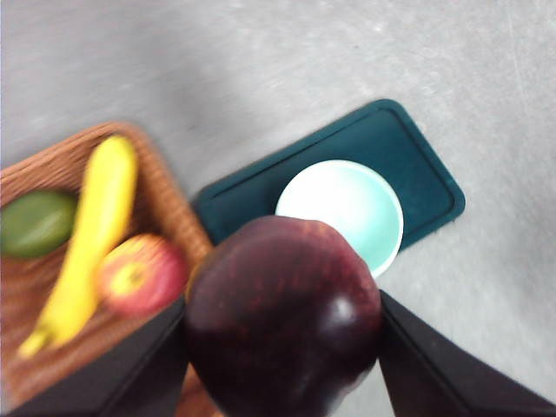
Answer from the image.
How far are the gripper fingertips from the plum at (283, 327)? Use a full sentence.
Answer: From the fingertips, the distance to the plum at (283, 327) comes to 31 mm.
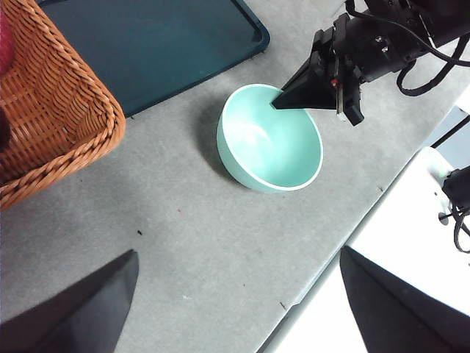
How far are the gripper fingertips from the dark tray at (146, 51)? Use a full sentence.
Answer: From the fingertips, the distance to the dark tray at (146, 51) comes to 331 mm.
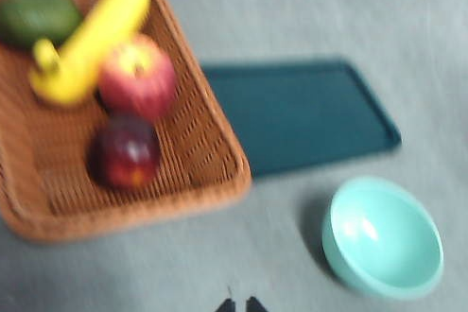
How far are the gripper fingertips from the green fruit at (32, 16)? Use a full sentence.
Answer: From the fingertips, the distance to the green fruit at (32, 16) comes to 386 mm.
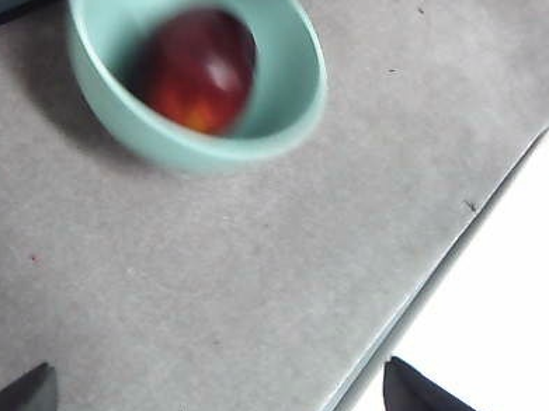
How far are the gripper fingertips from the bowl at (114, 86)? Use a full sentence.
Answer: From the fingertips, the distance to the bowl at (114, 86) comes to 174 mm.
